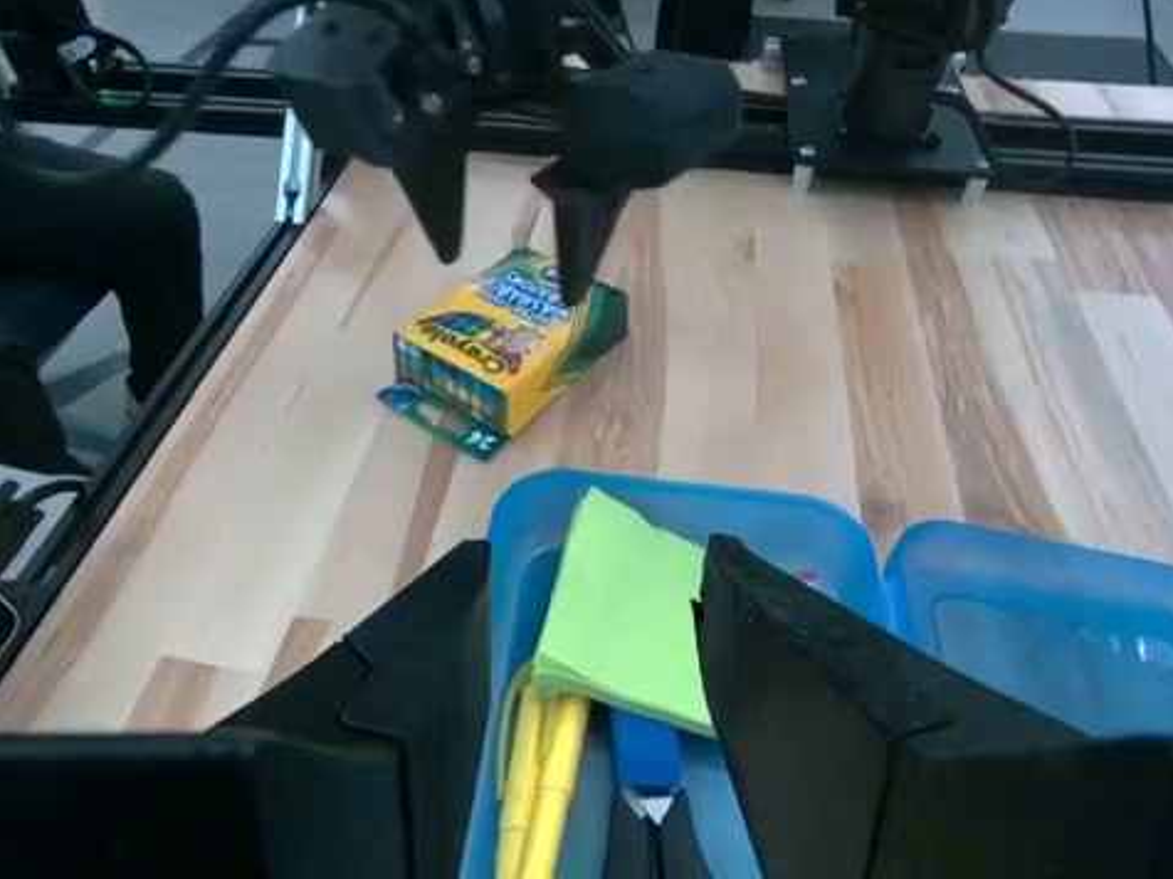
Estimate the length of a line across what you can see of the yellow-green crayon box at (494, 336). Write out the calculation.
Physical span ≈ 7.1 cm
Edges: (454, 292), (550, 398)
Span in the image = √((550 - 454)² + (398 - 292)²) = 143 px
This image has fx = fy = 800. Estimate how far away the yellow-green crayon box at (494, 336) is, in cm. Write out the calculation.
Depth = focal length · physical span / span in the image = 800 · 7.1 / 143 = 39.7 cm
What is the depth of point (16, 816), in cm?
3.5
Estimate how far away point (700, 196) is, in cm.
52.2
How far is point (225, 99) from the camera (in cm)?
59.2
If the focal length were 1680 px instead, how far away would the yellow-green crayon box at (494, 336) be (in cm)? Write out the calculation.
Depth = focal length · physical span / span in the image = 1680 · 7.1 / 143 = 83.4 cm
